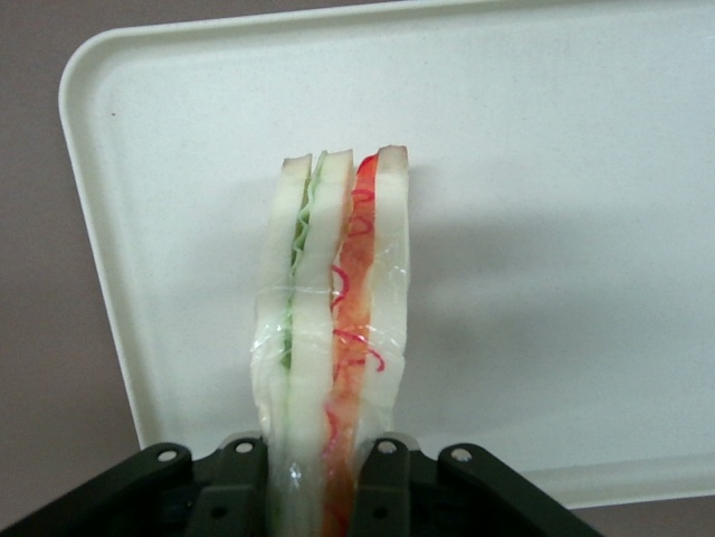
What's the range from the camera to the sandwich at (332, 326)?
around 12.6 cm
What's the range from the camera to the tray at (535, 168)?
around 21.0 cm
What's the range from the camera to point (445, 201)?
around 21.3 cm
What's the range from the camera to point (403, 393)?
around 23.7 cm
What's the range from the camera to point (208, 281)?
around 22.0 cm
